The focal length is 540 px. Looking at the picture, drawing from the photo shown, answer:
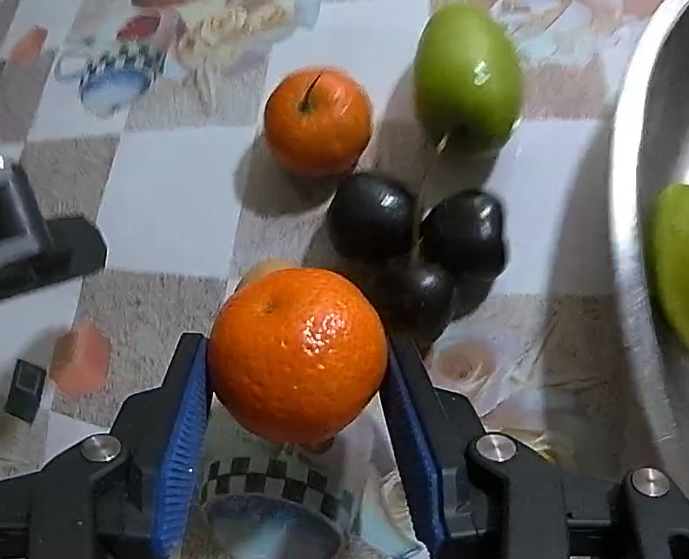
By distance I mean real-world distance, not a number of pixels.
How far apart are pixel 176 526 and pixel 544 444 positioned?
0.11m

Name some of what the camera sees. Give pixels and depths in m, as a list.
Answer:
- bowl (642, 102): 0.131 m
- orange (317, 121): 0.160 m

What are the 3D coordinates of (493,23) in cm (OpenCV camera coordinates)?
(5.0, -8.1, 15.4)

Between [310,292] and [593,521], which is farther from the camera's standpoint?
[310,292]

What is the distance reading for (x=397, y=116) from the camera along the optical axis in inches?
7.28

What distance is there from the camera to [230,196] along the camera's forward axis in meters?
0.19

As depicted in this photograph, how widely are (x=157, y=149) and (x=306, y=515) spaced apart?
6.02 inches

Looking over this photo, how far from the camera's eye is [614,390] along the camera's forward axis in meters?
0.14

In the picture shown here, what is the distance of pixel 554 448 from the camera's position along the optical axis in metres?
0.14

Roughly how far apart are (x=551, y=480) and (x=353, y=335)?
0.164 ft

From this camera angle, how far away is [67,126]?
22.5cm

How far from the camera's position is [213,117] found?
0.20 metres

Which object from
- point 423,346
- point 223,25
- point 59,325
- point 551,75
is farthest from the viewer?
point 223,25

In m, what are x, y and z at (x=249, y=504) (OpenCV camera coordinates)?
(-0.029, 0.073, 0.158)

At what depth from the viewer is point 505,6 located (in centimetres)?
18.5

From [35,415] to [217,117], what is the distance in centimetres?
14.4

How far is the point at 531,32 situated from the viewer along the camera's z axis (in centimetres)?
18.0

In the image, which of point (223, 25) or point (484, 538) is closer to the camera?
point (484, 538)
